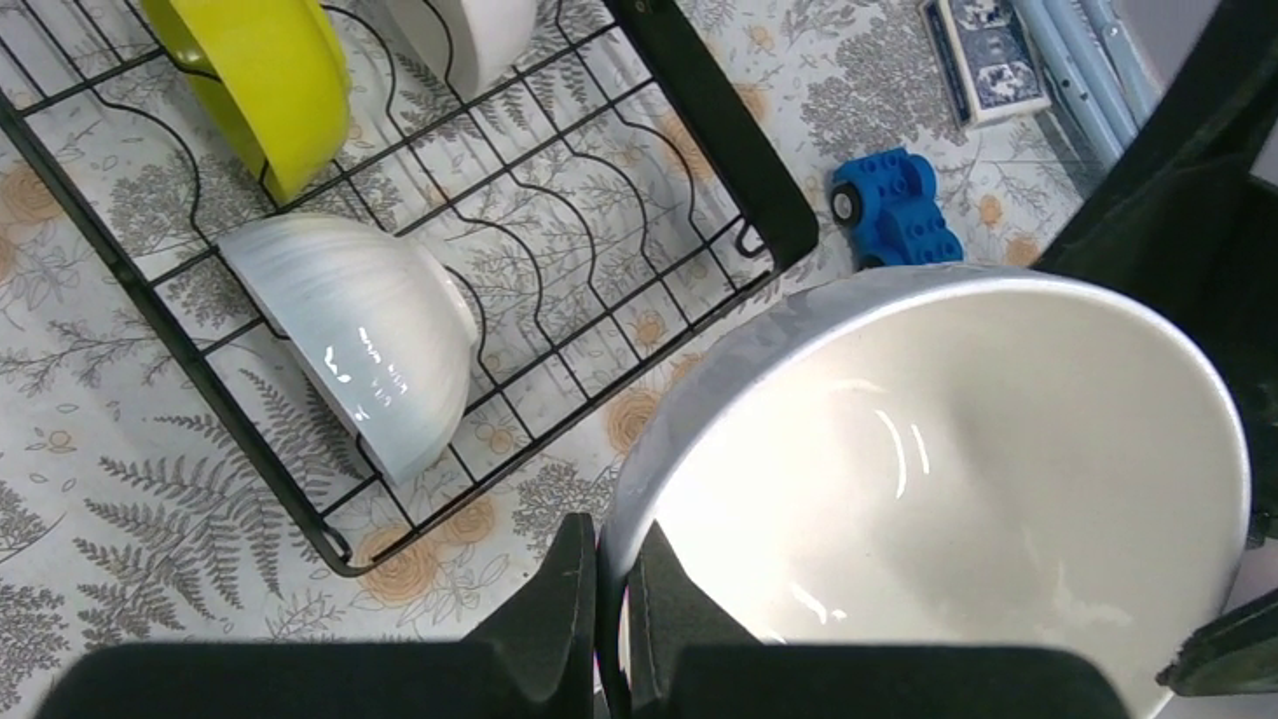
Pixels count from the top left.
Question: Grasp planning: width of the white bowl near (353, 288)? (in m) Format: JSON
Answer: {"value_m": 0.100}

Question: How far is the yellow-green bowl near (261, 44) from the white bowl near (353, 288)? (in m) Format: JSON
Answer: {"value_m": 0.100}

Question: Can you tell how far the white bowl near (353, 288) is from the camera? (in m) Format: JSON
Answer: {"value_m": 0.262}

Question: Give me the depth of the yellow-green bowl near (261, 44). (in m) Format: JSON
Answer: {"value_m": 0.272}

